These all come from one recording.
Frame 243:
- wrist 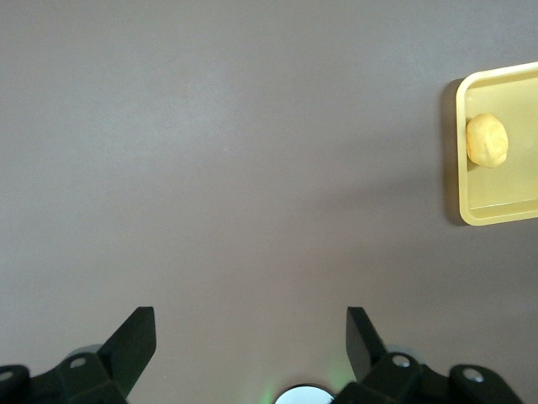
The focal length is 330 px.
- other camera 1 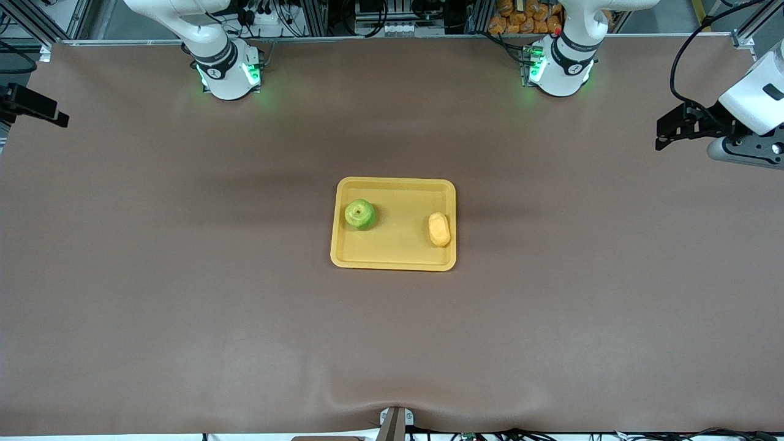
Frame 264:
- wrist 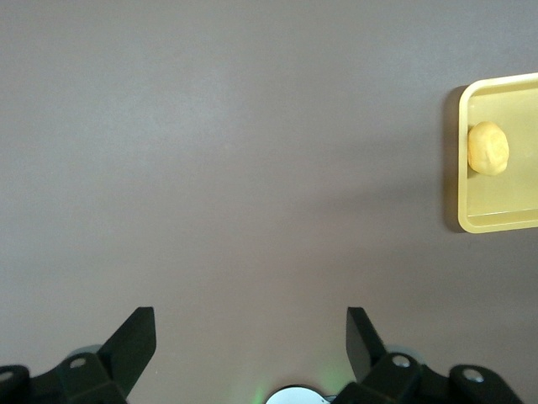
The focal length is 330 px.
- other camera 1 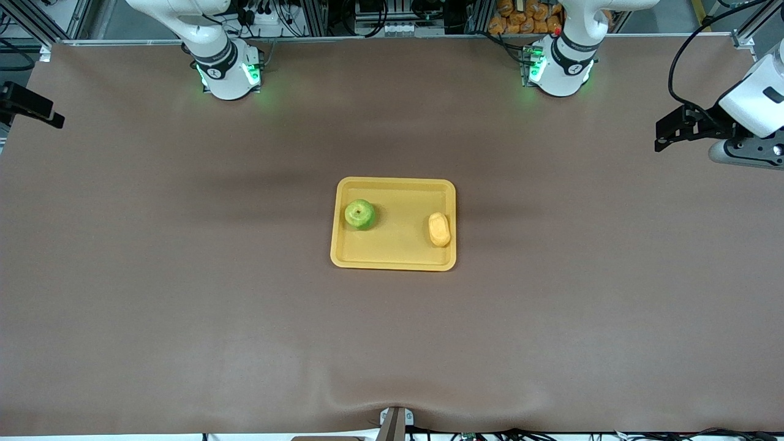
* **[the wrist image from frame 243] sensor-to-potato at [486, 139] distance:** 529 mm.
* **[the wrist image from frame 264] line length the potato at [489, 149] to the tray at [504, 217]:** 142 mm.
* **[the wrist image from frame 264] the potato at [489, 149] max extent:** 89 mm.
